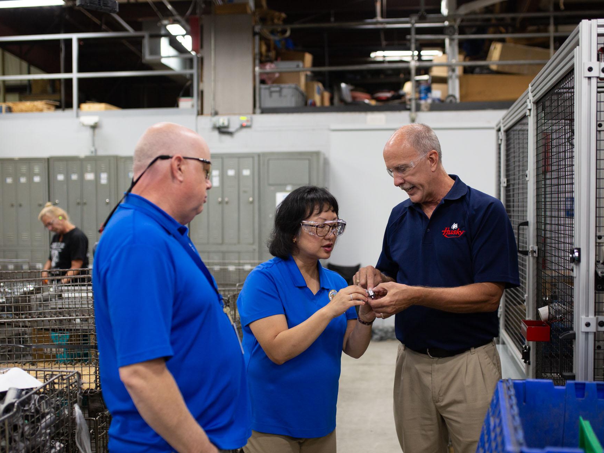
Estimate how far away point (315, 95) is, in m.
7.66
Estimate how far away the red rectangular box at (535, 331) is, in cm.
202.7
